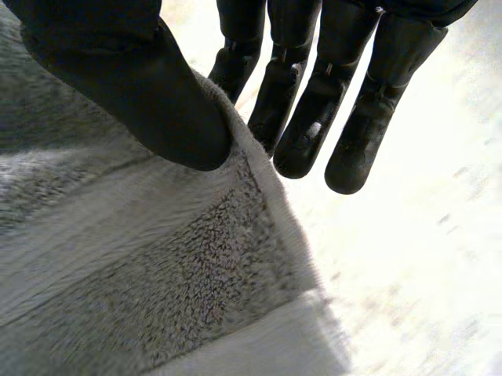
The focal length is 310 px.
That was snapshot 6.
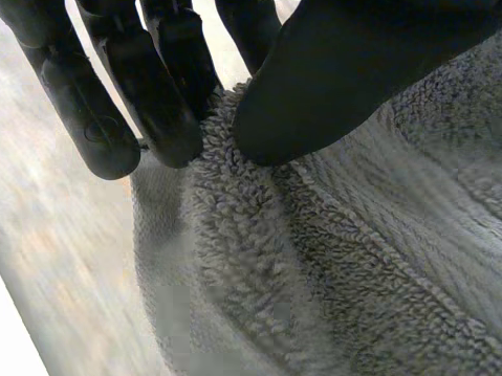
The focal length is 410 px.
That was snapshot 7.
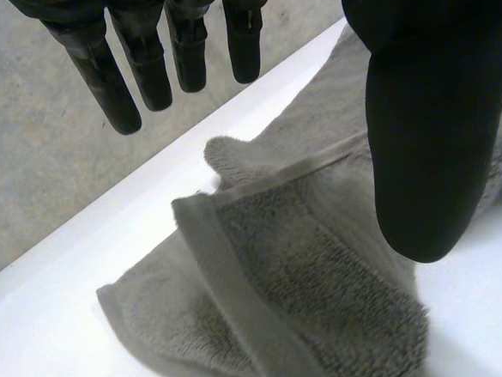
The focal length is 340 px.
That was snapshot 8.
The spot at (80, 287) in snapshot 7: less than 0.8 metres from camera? yes
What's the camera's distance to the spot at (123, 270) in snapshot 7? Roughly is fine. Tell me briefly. Close to 0.56 metres.
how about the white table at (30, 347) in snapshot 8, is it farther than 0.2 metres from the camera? yes
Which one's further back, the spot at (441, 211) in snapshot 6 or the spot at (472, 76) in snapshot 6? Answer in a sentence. The spot at (472, 76) in snapshot 6 lies farther out.
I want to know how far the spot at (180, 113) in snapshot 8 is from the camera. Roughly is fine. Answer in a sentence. It's about 0.66 metres away.
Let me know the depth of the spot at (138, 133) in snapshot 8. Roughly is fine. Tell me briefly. About 0.64 metres.
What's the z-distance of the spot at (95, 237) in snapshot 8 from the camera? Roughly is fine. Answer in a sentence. I'd estimate 0.48 metres.
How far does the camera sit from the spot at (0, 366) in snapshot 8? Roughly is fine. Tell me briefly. Roughly 0.34 metres from the viewpoint.
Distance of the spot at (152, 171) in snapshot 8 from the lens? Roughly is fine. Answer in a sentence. I'd estimate 0.59 metres.
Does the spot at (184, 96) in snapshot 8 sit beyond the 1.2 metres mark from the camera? no
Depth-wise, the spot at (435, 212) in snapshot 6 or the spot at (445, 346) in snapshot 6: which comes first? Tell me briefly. Going with the spot at (445, 346) in snapshot 6.
